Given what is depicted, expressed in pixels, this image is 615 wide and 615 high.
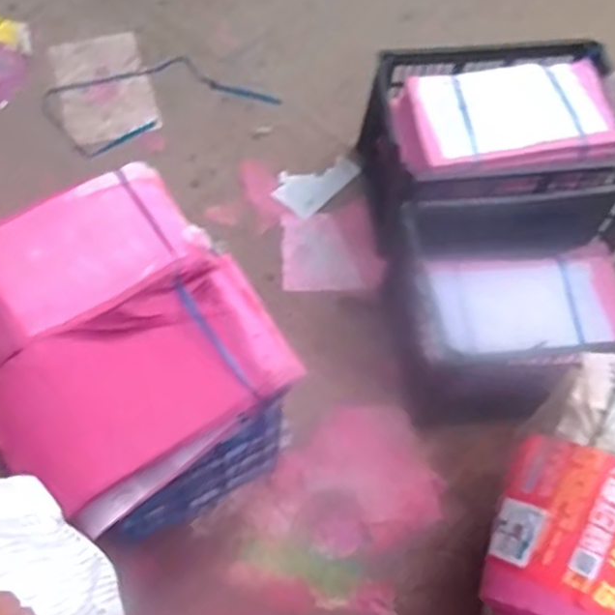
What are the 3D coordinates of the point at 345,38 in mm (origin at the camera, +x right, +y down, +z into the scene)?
(91, -671, 1869)

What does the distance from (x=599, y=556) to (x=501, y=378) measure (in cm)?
40.2

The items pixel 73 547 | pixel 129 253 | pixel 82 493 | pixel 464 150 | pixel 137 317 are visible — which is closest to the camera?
pixel 73 547

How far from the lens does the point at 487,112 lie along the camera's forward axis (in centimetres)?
149.4

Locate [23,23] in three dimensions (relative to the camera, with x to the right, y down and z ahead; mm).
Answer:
(-745, -744, 1874)

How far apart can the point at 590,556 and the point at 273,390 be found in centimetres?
45.1

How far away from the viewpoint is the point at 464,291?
1.349 m

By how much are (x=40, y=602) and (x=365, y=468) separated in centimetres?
87.1

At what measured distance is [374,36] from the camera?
1868mm

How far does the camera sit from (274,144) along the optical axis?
5.710 ft

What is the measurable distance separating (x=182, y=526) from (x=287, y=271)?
0.588 m

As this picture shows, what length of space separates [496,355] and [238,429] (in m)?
0.484

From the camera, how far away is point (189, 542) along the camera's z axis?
1283 millimetres

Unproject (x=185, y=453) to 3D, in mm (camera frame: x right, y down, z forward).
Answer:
(-168, 202, 980)

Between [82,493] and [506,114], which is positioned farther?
[506,114]

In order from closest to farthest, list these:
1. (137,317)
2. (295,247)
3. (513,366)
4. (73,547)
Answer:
(73,547) < (137,317) < (513,366) < (295,247)

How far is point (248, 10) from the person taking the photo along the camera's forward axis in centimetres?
190.6

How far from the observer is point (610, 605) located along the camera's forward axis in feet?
3.029

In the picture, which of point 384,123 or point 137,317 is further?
point 384,123

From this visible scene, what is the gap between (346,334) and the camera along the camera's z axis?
60.04 inches

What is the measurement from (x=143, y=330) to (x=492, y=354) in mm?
615

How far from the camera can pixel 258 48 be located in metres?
1.870

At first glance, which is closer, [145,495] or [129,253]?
[145,495]
